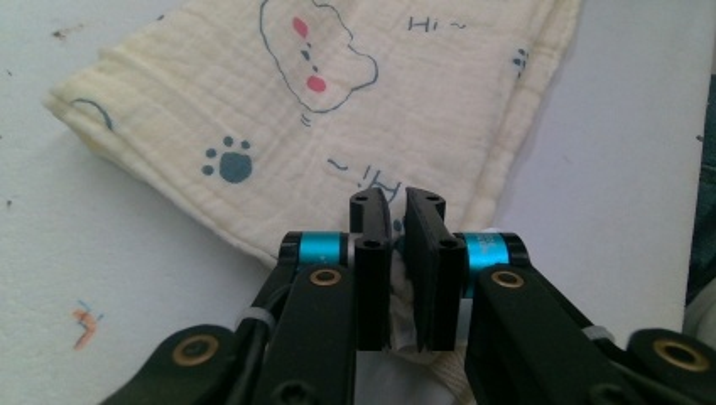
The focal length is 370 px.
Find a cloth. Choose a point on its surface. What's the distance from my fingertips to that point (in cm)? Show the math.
Where the fingertips would meet: pixel (389, 226), depth ≈ 11.4 cm
Cloth: pixel (321, 102), depth ≈ 13.1 cm
Forward = object depth - fingertip depth = 13.1 - 11.4 = 1.7 cm
Right of the fingertips ≈ -2.3 cm
Down from the fingertips ≈ -4.3 cm
Straight-line distance = √(forward² + right² + down²) = √(1.7² + (-2.3)² + (-4.3)²) = 5.2 cm
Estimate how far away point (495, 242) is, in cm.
8.1
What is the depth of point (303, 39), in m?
0.140
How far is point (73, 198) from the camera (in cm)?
12.3
